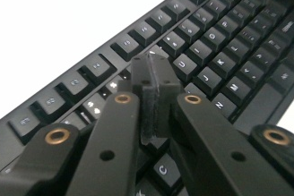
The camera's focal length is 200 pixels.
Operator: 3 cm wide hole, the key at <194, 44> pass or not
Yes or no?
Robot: yes
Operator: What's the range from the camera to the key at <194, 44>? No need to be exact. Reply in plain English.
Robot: The estimated depth of the key at <194, 44> from the camera is 15 cm.
